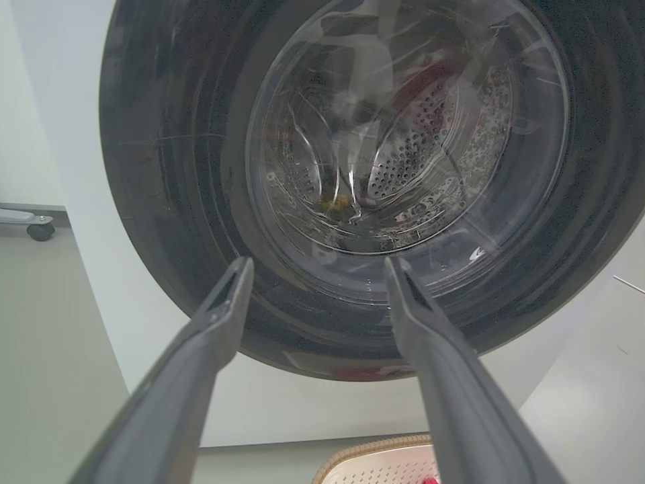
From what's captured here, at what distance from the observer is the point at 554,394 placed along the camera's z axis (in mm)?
711

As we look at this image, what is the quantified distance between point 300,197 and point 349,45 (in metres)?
0.15

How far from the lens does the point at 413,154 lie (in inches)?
14.21

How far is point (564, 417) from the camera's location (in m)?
0.66

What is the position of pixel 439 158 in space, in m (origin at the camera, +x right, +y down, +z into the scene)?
(0.128, -0.091, 0.364)

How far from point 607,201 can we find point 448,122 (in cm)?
18.1

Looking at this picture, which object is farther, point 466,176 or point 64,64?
point 466,176

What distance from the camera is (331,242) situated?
14.99 inches

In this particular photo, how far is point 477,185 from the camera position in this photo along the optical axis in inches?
14.74

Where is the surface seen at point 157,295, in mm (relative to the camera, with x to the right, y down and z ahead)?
(-181, 59, 354)

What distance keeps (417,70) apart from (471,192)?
0.484 feet

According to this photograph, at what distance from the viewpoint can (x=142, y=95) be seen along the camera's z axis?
236 millimetres

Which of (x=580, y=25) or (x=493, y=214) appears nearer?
(x=580, y=25)

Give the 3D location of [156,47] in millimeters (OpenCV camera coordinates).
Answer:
(-114, -134, 225)

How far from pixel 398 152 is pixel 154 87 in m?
0.24

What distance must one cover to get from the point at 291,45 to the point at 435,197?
222 millimetres

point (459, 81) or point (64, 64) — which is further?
point (459, 81)

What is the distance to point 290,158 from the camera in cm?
33.5

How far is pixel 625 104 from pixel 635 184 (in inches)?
3.18

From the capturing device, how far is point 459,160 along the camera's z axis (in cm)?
36.4

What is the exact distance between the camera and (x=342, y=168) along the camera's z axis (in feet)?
1.18
